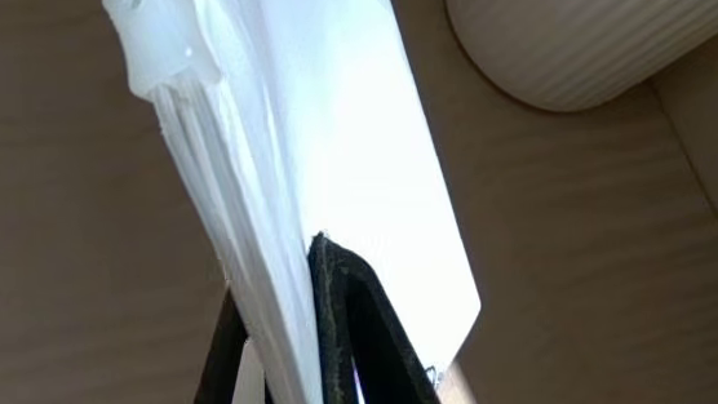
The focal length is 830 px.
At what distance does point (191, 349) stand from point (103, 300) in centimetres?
3.1

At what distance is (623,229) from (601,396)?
0.069 m

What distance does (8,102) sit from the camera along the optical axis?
26.1 centimetres

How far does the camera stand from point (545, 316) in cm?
31.2

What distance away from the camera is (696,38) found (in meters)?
0.307

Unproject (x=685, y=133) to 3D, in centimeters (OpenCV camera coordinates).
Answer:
(12.9, -2.6, 36.3)

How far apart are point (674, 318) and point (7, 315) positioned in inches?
9.58

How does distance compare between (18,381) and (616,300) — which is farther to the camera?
(616,300)

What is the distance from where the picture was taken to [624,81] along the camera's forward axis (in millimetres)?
327

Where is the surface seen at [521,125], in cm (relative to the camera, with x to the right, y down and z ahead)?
(6.1, -2.9, 34.1)

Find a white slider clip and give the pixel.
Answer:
[160,31]

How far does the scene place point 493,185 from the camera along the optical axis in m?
0.326

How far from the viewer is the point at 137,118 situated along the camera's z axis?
27.7cm

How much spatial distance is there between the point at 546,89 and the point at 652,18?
0.151 ft

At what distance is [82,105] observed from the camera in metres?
0.271

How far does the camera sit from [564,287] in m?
0.320

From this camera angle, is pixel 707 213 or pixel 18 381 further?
pixel 707 213
